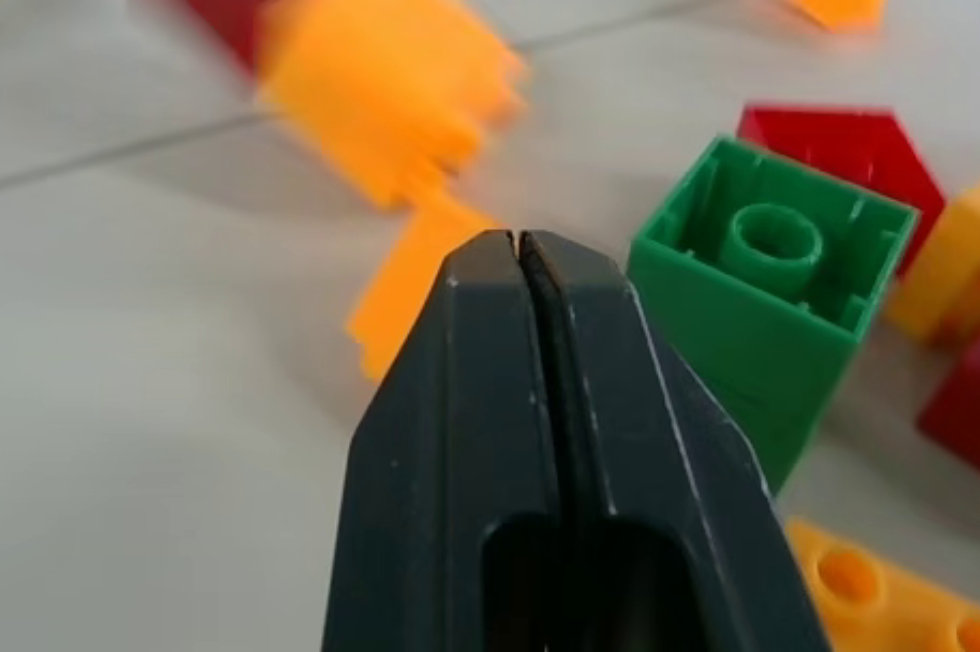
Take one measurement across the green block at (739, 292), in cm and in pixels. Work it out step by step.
True size ≈ 3.6 cm
Endpoints: (635, 237), (853, 353)
Size in the image = √((853 - 635)² + (353 - 237)²) = 247 px
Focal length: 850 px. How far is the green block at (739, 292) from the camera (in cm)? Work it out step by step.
Depth = focal length × true size / size in the image = 850 × 3.6 / 247 = 12.4 cm
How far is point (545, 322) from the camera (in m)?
0.073
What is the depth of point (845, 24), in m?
0.247
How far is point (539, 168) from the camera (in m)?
0.193
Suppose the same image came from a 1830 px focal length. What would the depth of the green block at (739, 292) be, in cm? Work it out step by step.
Depth = focal length × true size / size in the image = 1830 × 3.6 / 247 = 26.7 cm
